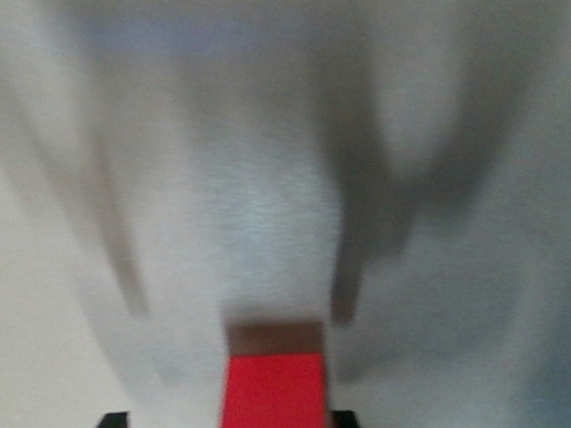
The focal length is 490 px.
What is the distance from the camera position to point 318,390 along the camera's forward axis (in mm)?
166

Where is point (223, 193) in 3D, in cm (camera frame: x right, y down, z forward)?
(-1.8, -0.6, 14.3)

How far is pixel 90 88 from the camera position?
12.6 cm

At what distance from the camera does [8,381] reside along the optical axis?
0.195 m

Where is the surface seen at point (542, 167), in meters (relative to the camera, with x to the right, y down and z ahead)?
(0.070, -0.013, 0.138)

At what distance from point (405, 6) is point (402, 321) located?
4.07 inches

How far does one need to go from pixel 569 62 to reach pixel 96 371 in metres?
0.187

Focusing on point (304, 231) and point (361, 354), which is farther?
point (361, 354)

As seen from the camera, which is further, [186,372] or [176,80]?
[186,372]

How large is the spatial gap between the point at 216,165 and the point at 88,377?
115 mm

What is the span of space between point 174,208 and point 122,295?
4.3 centimetres

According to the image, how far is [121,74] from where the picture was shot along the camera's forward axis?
0.124 meters

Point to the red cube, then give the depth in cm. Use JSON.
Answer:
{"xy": [272, 418], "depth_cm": 15.7}

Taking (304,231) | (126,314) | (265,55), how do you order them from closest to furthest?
(265,55), (304,231), (126,314)

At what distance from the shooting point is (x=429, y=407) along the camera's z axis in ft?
0.659

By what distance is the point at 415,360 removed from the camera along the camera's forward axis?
0.606 feet

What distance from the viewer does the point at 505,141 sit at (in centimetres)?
13.4

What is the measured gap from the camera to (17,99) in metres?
0.127
